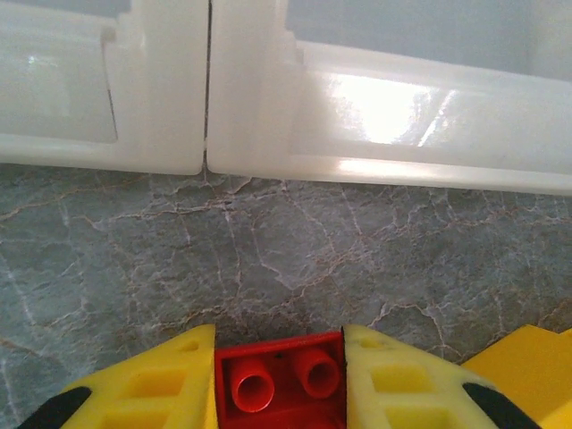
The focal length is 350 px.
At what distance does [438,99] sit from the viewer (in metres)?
0.067

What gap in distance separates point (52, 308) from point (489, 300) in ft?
0.437

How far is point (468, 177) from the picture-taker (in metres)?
0.082

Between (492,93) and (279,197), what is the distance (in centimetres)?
5.8

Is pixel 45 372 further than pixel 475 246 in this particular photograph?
No

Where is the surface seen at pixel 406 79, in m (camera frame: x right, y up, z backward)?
(0.023, 0.025, -0.064)

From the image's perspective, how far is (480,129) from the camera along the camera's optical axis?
7.3 cm

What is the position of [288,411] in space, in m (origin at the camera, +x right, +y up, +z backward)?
(0.002, -0.045, -0.080)

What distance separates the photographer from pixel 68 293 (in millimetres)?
92

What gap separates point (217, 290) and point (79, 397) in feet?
0.145

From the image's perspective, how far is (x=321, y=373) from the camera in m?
0.080

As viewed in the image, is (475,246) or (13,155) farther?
(475,246)

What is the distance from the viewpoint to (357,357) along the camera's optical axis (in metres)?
0.072

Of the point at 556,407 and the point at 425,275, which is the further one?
the point at 425,275

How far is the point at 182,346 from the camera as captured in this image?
79 mm

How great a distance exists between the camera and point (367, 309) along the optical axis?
0.109m
